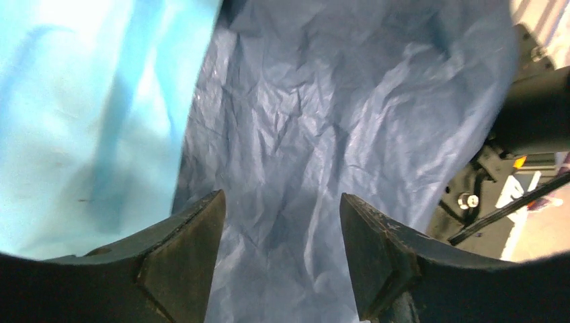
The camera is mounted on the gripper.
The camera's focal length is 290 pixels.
**Question:** Tell me which of pixel (158, 262) and pixel (547, 101) sits nearer to the lens.
**Answer:** Pixel (158, 262).

**Question:** does pixel (466, 219) sit closer to the lens than pixel (239, 289) does
(yes/no)
**Answer:** No.

**Question:** closer to camera: pixel (319, 223) or pixel (410, 241)?
**Answer:** Pixel (410, 241).

**Question:** Distance, pixel (242, 74) to pixel (239, 289)? Measure in centimetres.
**Answer:** 13 cm.

**Question:** Please tell me the depth of pixel (242, 74) as seen from the camera. Measure in centimetres.
**Answer:** 18 cm.

**Question:** Pixel (547, 101) and pixel (410, 241): distance? Measure in centimetres.
**Answer:** 20 cm.

